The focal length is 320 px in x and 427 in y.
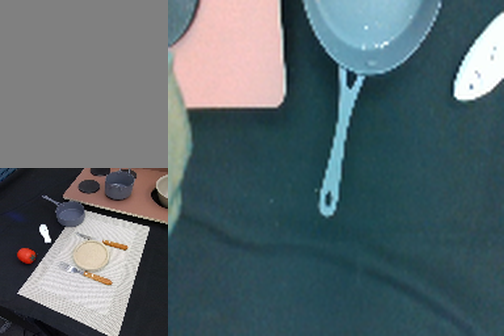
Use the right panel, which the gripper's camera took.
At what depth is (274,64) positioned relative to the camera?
271 mm

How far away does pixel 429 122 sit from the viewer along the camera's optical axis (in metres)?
0.32

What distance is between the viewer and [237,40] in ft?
0.87

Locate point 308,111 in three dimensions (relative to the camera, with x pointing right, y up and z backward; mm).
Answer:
(-26, 43, -310)

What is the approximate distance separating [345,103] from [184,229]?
0.20 metres

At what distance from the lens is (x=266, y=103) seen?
280mm

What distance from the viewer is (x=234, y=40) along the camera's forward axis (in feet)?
0.87

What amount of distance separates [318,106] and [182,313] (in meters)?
0.25

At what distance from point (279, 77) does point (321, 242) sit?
0.489 ft

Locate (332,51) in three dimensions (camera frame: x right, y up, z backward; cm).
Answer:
(-0.3, 7.5, -26.7)

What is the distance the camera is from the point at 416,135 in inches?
12.69

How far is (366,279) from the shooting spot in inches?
14.72

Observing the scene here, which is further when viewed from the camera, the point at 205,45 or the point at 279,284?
the point at 279,284

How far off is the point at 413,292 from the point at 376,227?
0.273ft

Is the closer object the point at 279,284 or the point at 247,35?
the point at 247,35

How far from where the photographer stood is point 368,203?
34.4 centimetres

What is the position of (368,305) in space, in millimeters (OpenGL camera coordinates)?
(40, -121, -386)

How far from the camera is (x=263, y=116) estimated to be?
309mm

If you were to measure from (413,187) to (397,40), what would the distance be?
118mm

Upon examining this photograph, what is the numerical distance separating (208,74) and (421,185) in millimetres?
221
